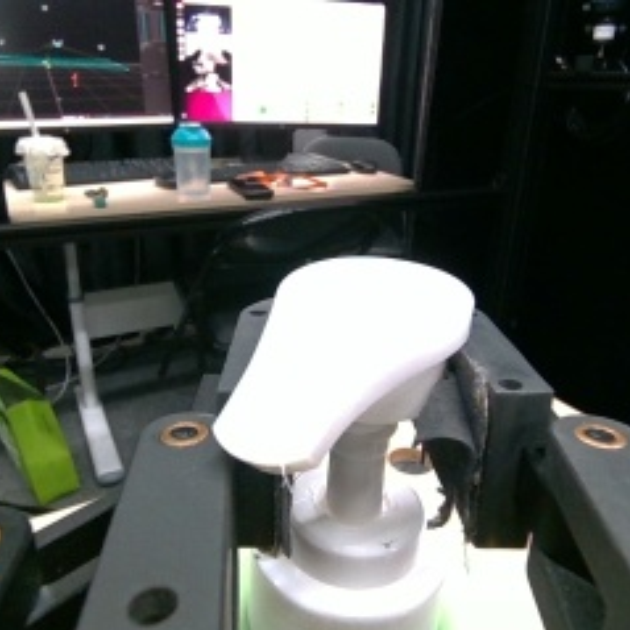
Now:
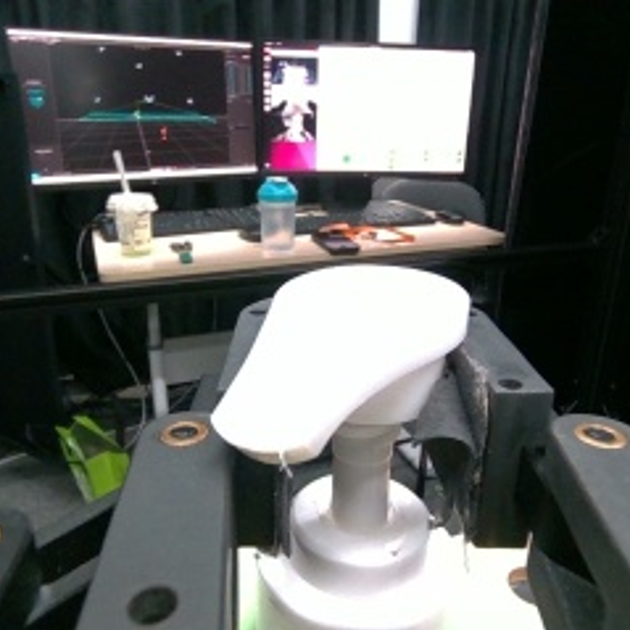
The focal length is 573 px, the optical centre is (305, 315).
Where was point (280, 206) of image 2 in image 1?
[194, 152]
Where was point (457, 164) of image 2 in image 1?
[370, 116]
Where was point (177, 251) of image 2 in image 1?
[92, 197]
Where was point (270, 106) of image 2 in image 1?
[184, 55]
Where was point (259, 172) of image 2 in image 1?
[176, 122]
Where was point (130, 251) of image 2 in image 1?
[43, 197]
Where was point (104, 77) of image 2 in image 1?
[7, 18]
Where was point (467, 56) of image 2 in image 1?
[378, 10]
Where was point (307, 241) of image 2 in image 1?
[223, 188]
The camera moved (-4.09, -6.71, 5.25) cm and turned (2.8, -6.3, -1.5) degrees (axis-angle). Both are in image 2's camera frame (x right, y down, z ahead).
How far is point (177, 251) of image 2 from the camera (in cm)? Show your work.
In image 1: (92, 197)
Lens distortion: small
Without the rotation = (92, 197) rotated by (-2.8, 6.3, 1.5) degrees = (165, 225)
Disparity in y = 225 - 251 = -26 px
Pixels from centre = 225 - 315 = -90 px
Depth = (focal length × move down - pixels from centre × move ahead) / disparity = (573 × (-6.71) - (-90) × 5.25) / (-26) = (-3844.83 - (-472.5)) / (-26) = -3372.33 / (-26) = 129.7 cm
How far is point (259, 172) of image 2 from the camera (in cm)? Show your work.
In image 1: (176, 122)
Lens distortion: small
Without the rotation = (176, 122) rotated by (-2.8, 6.3, 1.5) degrees = (247, 153)
Disparity in y = 153 - 172 = -19 px
Pixels from centre = 153 - 315 = -162 px
Depth = (focal length × move down - pixels from centre × move ahead) / disparity = (573 × (-6.71) - (-162) × 5.25) / (-19) = (-3844.83 - (-850.5)) / (-19) = -2994.33 / (-19) = 157.6 cm
